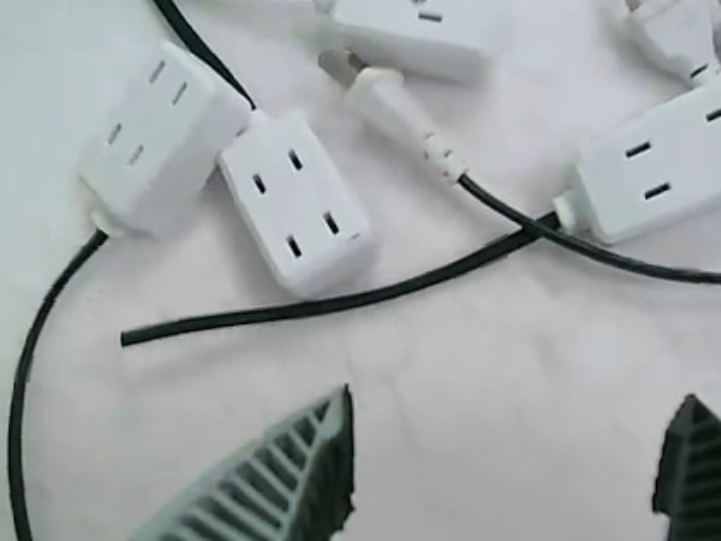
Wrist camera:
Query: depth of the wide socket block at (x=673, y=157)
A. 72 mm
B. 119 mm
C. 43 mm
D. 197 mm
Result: D
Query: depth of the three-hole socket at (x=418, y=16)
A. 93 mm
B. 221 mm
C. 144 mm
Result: B
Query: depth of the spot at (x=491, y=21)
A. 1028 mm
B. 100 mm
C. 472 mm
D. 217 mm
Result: D
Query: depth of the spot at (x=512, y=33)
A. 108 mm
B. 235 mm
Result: B
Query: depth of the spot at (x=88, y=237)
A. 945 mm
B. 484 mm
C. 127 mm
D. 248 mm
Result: D
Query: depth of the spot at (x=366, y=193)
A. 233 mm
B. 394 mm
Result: A
